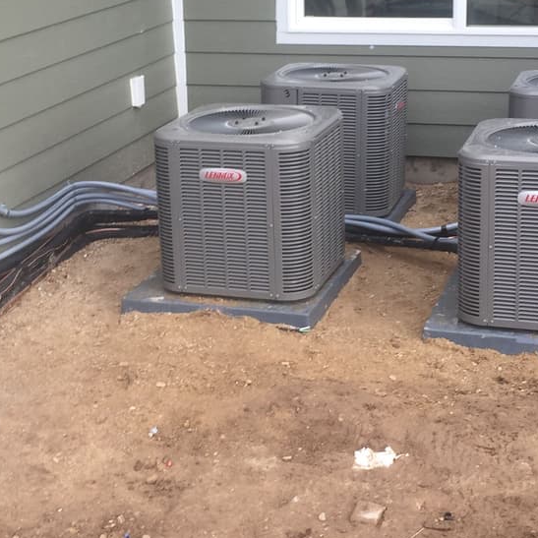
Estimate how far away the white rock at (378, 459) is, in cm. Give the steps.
Endpoints: (352, 460), (398, 458)
True size: about 12.4 cm
Size in the image = sqrt((398 - 352)^2 + (460 - 458)^2) = 46 px
Focal length: about 1110 px
Distance = focal length * true size / size in the image = 1110 * 12.4 / 46 = 299.2 cm
